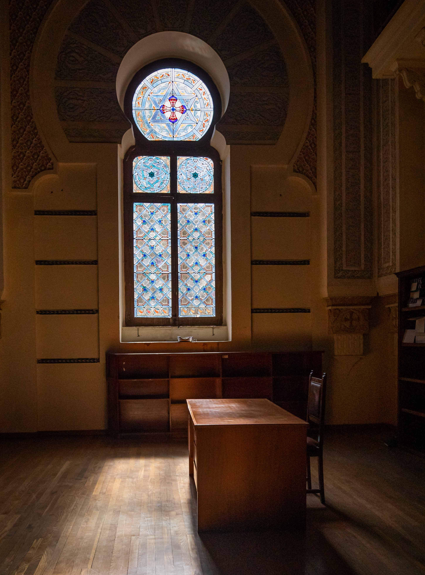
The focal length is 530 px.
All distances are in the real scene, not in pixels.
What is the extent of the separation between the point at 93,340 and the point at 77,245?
3.60 feet

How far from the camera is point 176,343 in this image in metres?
6.12

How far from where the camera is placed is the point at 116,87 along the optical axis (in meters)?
6.33

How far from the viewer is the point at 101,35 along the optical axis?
6303 millimetres

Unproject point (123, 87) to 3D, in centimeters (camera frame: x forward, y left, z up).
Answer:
(676, 111, 246)

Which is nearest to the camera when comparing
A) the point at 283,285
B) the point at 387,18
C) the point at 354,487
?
the point at 354,487

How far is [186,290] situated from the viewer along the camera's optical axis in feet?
21.7

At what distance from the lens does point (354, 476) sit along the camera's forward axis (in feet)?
13.9

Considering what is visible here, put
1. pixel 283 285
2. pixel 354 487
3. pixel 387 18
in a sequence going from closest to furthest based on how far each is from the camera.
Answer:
pixel 354 487
pixel 387 18
pixel 283 285

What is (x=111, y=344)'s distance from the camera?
6001 millimetres

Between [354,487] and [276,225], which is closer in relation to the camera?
[354,487]

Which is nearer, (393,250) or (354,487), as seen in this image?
(354,487)

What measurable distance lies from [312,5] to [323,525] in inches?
229

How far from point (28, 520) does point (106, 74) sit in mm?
4959

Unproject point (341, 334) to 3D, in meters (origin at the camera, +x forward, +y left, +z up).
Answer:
(6.24, -1.49, -0.55)

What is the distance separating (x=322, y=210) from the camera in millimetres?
6396

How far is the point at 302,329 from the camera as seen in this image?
6336 mm

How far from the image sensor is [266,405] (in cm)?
392

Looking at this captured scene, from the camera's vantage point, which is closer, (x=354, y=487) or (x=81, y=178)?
(x=354, y=487)

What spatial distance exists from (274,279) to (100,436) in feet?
8.85

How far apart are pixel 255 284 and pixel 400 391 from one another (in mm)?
2024

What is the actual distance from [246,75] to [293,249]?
2108 millimetres

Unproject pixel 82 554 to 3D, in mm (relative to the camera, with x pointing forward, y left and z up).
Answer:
(2682, 680, -1397)
